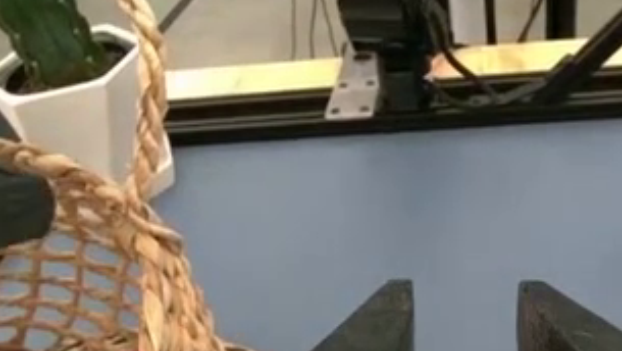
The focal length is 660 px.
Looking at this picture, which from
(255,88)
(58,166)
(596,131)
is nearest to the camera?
(58,166)

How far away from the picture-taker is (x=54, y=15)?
0.592 m

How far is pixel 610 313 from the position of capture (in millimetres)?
427

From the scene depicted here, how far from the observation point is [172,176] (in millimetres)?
682

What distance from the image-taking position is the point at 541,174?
567 millimetres

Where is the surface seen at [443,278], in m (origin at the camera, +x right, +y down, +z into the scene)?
(0.102, 0.078, 0.491)

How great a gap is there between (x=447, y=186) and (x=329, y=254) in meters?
0.126

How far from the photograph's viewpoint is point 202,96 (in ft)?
2.633

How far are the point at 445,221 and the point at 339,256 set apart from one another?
0.306 ft

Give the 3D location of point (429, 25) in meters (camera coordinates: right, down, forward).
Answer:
(0.116, -0.145, 0.637)

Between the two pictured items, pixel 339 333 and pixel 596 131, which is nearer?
pixel 339 333

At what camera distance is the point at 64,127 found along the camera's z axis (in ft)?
1.915

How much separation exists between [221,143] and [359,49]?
0.182 metres

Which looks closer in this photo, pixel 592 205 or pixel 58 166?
pixel 58 166

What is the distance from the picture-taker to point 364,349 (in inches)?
3.09

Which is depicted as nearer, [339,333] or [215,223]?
[339,333]

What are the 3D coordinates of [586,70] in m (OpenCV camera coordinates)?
(0.263, -0.101, 0.605)

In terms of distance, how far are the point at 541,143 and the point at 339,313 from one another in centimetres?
26.3

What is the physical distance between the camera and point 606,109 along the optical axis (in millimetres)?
612

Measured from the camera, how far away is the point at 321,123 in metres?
0.684

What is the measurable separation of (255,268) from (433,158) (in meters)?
0.200

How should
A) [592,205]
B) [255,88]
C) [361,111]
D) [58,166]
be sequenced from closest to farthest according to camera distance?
[58,166] < [592,205] < [361,111] < [255,88]

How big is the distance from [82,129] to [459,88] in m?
0.364
